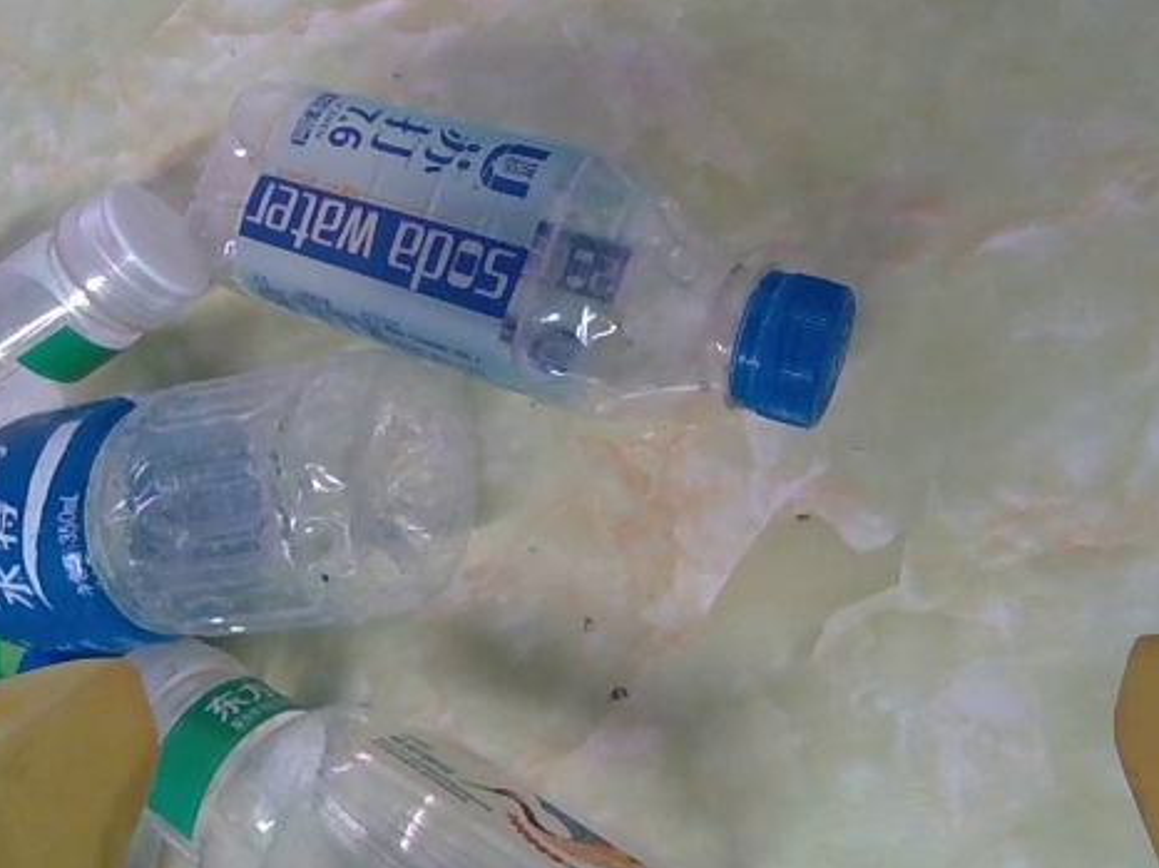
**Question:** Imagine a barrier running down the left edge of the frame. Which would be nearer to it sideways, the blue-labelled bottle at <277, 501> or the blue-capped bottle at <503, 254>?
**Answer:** the blue-labelled bottle

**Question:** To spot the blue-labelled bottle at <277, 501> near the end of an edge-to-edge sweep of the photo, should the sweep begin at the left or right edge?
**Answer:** right

